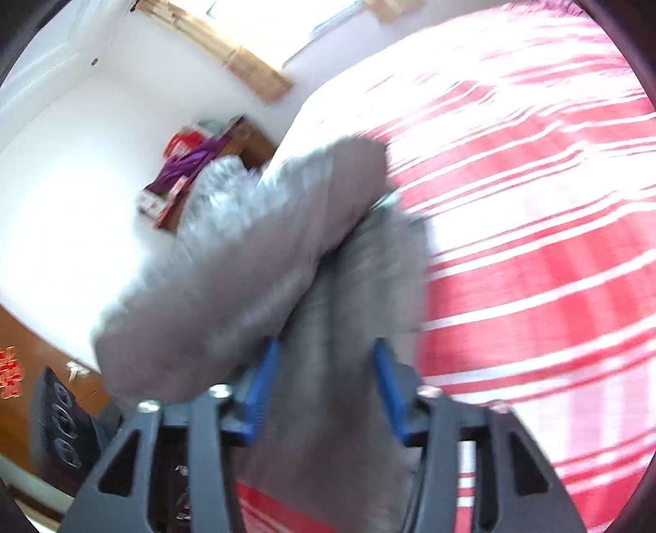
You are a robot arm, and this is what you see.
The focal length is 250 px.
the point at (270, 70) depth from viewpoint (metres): 1.485
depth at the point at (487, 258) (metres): 0.163
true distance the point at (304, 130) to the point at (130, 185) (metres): 1.694
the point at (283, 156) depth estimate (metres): 0.726
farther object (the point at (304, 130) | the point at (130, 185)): point at (130, 185)
